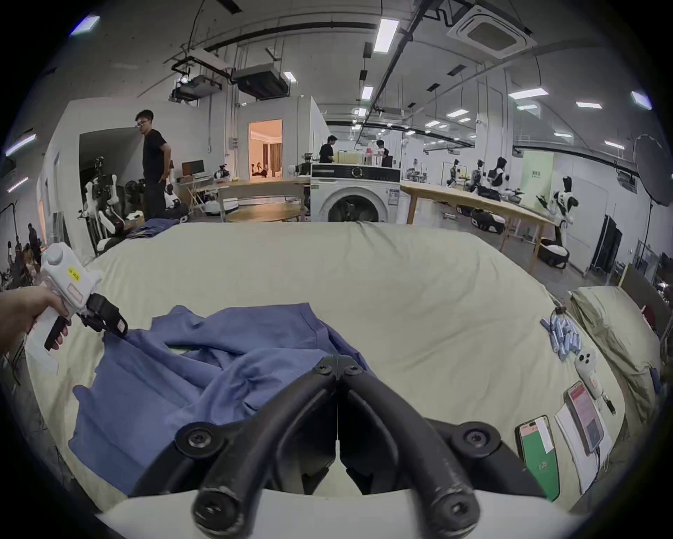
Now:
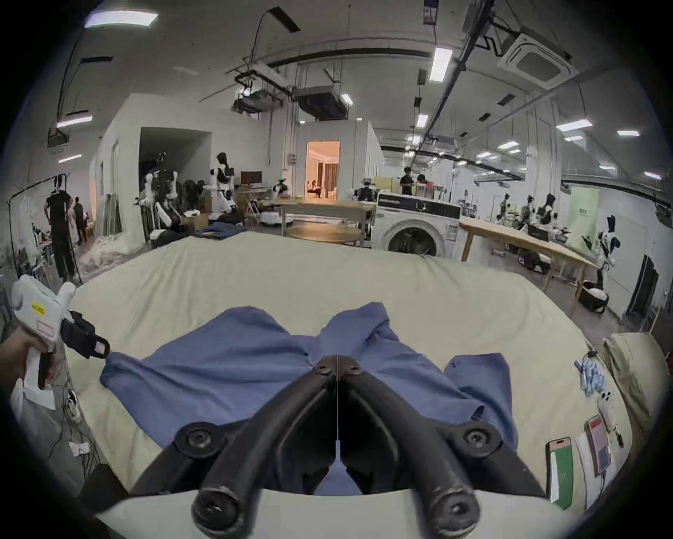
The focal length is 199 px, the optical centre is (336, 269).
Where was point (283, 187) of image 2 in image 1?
[224, 173]
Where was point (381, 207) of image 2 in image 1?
[315, 178]
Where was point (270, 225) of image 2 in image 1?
[215, 214]
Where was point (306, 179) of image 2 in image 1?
[250, 162]
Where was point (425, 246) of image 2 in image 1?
[369, 214]
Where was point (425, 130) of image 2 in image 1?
[371, 102]
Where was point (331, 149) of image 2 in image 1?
[274, 128]
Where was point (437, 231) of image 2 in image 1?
[377, 197]
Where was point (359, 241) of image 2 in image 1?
[300, 217]
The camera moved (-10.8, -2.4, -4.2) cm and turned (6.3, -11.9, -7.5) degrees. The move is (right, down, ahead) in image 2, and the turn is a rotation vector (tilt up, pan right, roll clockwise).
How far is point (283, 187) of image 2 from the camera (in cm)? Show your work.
Same point in image 1: (224, 173)
Lens distortion: too large to triangulate
Depth by eye ≈ 366.2 cm
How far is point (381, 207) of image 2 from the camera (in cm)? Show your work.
Same point in image 1: (315, 178)
Lens distortion: too large to triangulate
Depth by eye ≈ 126.8 cm
